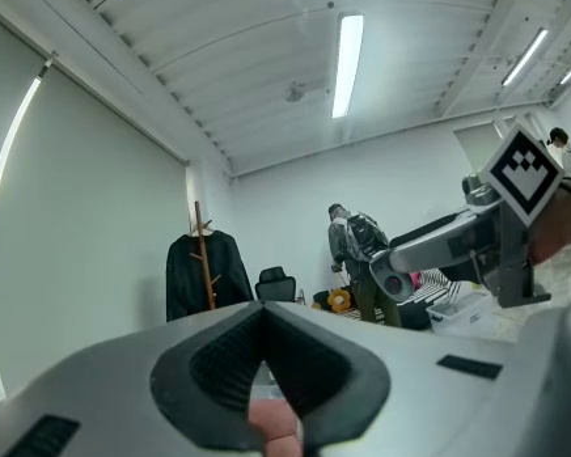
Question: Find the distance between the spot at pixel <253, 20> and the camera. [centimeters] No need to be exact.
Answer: Approximately 109 centimeters

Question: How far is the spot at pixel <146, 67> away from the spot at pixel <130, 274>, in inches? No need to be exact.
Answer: Approximately 72 inches

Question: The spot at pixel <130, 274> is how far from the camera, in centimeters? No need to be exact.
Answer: Approximately 118 centimeters

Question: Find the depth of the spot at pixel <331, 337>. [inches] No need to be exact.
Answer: Approximately 3 inches

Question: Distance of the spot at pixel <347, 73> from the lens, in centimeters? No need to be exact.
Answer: Approximately 151 centimeters

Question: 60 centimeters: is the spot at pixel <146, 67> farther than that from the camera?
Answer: Yes

